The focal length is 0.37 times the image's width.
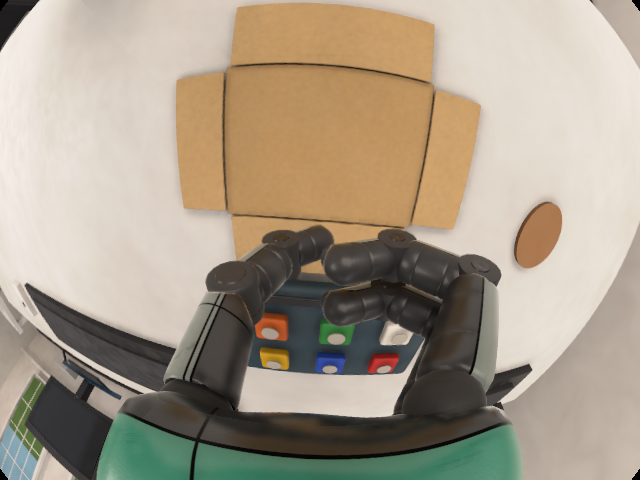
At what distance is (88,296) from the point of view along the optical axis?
0.311 m

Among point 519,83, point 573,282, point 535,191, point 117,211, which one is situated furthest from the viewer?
point 573,282

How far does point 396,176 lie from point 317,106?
3.61 inches

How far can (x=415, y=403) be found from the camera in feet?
0.118

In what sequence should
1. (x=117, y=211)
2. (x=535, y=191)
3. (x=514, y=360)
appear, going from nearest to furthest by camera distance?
1. (x=535, y=191)
2. (x=117, y=211)
3. (x=514, y=360)

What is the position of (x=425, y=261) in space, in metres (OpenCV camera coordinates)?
(0.037, 0.008, 0.077)

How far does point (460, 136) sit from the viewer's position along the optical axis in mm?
174

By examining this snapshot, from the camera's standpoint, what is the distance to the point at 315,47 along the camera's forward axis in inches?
5.71

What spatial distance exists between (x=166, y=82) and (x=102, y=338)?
55.6 cm

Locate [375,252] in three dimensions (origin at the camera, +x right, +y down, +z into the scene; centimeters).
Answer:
(2.0, 0.4, 8.3)

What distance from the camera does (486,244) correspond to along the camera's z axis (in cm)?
23.5

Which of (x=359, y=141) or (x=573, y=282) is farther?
(x=573, y=282)

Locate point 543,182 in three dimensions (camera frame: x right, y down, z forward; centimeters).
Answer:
(27.3, -7.0, 19.2)

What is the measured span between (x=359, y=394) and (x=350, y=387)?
0.043 m

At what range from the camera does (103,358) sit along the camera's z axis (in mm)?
400

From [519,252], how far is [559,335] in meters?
0.464

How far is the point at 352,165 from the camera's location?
19.6 cm

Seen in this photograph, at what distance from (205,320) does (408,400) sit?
0.057 metres

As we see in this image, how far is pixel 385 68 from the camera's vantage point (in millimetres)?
152

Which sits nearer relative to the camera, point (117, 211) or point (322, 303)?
point (322, 303)

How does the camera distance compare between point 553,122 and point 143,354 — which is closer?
point 553,122

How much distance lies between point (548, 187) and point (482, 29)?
0.202 metres

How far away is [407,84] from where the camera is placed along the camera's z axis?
0.159m
